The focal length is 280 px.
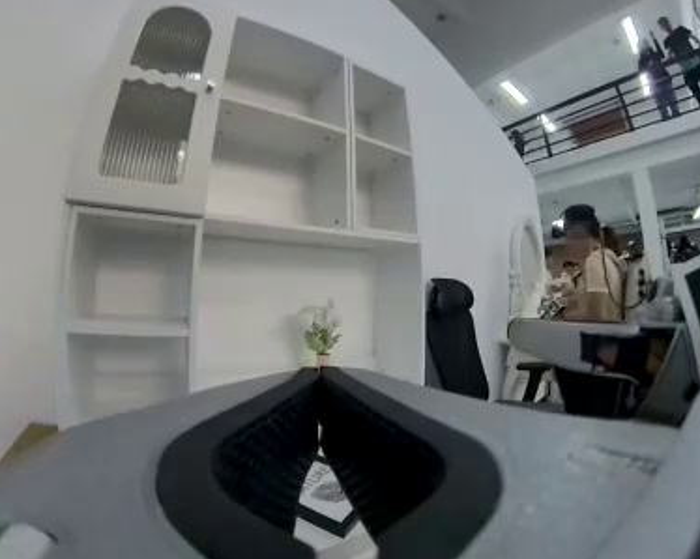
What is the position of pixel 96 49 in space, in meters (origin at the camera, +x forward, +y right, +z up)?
(0.501, -0.808, 0.706)

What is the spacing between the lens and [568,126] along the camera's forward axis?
3.919 m

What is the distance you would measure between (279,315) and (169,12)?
3.202 ft

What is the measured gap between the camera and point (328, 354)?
872 millimetres

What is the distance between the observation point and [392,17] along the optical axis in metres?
1.352

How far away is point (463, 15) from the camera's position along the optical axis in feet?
11.288

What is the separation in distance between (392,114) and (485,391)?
1355 millimetres

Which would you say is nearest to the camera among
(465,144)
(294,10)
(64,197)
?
(64,197)

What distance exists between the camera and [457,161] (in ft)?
5.097

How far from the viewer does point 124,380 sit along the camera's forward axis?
2.107 ft

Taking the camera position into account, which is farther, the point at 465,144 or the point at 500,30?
the point at 500,30

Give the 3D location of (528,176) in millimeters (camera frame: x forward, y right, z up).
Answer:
(2317, 1695, 902)

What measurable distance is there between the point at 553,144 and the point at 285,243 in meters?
5.279

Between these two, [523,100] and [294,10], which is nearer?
[294,10]

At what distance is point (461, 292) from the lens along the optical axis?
1.307m

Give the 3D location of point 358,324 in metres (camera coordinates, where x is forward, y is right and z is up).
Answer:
(1.098, 0.033, -0.174)

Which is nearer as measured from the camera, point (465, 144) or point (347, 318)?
point (347, 318)

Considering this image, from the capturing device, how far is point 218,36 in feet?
1.754

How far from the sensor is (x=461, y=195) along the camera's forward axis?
1536 millimetres

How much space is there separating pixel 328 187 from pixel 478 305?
114.6cm

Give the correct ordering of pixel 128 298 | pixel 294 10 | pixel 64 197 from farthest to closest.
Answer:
pixel 294 10 > pixel 128 298 > pixel 64 197

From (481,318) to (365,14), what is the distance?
1913 mm

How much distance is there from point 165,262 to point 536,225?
260.3 cm
